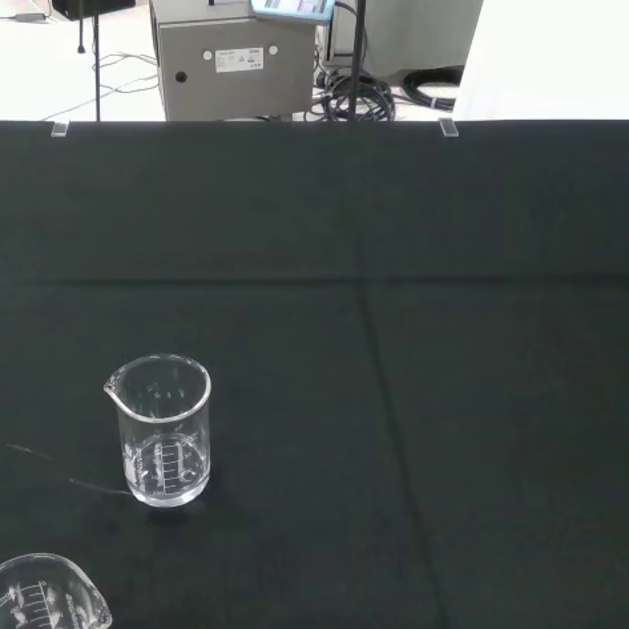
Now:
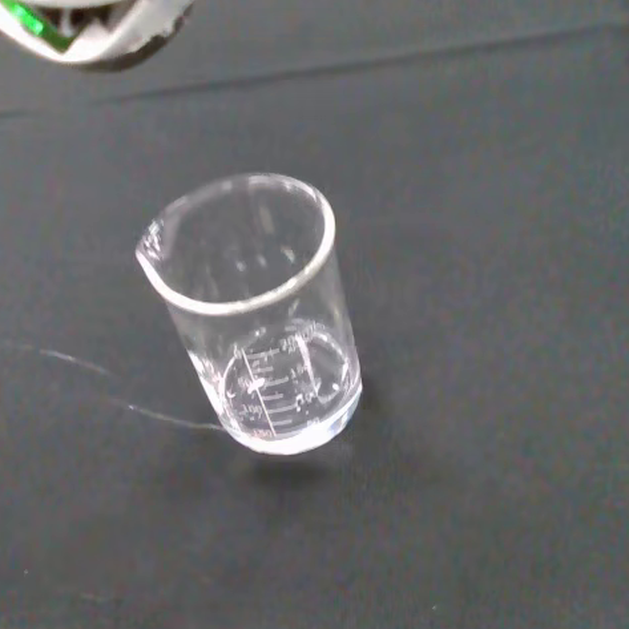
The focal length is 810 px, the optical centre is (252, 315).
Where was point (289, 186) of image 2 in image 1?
[189, 362]
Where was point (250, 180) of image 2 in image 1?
[170, 356]
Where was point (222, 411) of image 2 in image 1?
[136, 480]
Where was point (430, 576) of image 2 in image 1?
[242, 566]
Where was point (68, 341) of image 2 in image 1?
[28, 438]
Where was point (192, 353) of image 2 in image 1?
[125, 444]
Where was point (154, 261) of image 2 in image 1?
[115, 392]
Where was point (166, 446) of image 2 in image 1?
[96, 501]
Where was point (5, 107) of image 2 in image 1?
out of view
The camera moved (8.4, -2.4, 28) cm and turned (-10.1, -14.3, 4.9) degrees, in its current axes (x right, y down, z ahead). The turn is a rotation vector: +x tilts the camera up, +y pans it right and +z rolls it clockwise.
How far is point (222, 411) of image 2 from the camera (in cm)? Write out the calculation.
Same point in image 1: (136, 480)
Lens distortion: small
Without the rotation = (136, 480) rotated by (10.1, 14.3, -4.9) degrees = (348, 335)
Shift in x = 348 - 222 = 126 px
Pixels from centre = 348 - 252 = 96 px
Depth = (focal length · move right - pixels from centre · move ahead) / shift = (810 · 8.4 - 96 · 28) / 126 = (6804 - 2688) / 126 = 4116 / 126 = 32.7 cm
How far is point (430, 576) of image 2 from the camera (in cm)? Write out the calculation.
Same point in image 1: (242, 566)
Lens distortion: small
Without the rotation = (242, 566) rotated by (10.1, 14.3, -4.9) degrees = (460, 412)
Shift in y = 412 - 576 = -164 px
Pixels from centre = 412 - 315 = 97 px
Depth = (focal length · move down - pixels from centre · move ahead) / shift = (810 · (-2.4) - 97 · 28) / (-164) = (-1944 - 2716) / (-164) = -4660 / (-164) = 28.4 cm
